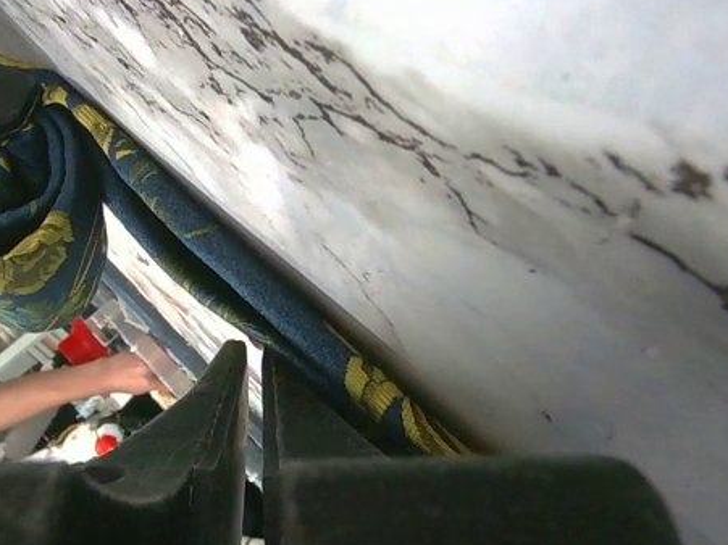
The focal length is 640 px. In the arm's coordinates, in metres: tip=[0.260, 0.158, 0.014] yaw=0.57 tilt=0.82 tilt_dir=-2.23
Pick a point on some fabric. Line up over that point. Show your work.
Fabric: pixel (0, 221)
Where the gripper would land: (283, 331)
Error right in the picture ≈ -0.048 m
Error up in the picture ≈ 0.032 m
Picture right, in the arm's axes = (cos(yaw), sin(yaw)) = (cos(0.57), sin(0.57)) = (0.842, 0.540)
Picture up, in the arm's axes = (-sin(yaw), cos(yaw)) = (-0.540, 0.842)
Move = error right × picture right + error up × picture up = -0.048 × (0.842, 0.540) + 0.032 × (-0.540, 0.842) = (-0.058, 0.001) m
Goal = tip + move = (0.260, 0.158) + (-0.058, 0.001) = (0.202, 0.159) m
Distance to move = √((-0.058)² + 0.001²) = 0.058 m
Lined up before moving (within 0.02 m)? 0.058 ≥ 0.02, so no
